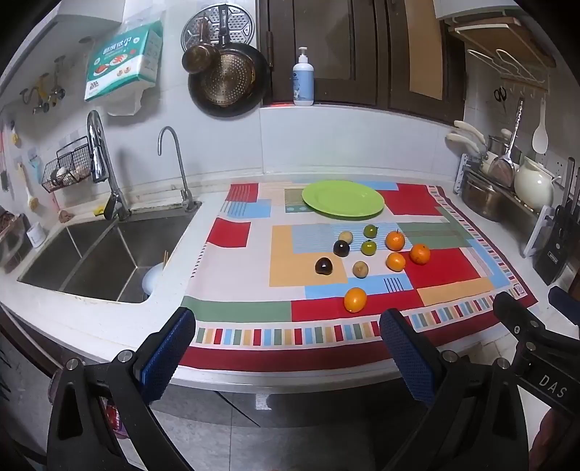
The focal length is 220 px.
Q1. Checking: how far is the spot at (277, 75) from the spot at (323, 69)? Use centimetres.
A1. 14.7 centimeters

Q2. Compute the depth of the spot at (323, 69) in camera coordinates. Use centimetres.
A2. 52.2 centimeters

Q3. Compute the depth of the spot at (441, 268) in camera coordinates. Use centimetres.
A3. 35.7 centimeters

Q4. How far is the spot at (171, 326) from where the picture was taken? Use centimetres.
A4. 8.2 centimeters

Q5. Need the closer of the spot at (125, 318) and the spot at (455, 112) to the camera.
A5. the spot at (125, 318)

Q6. what is distance of the spot at (114, 312) to the camera
Use centimetres.
A6. 29.0 centimeters

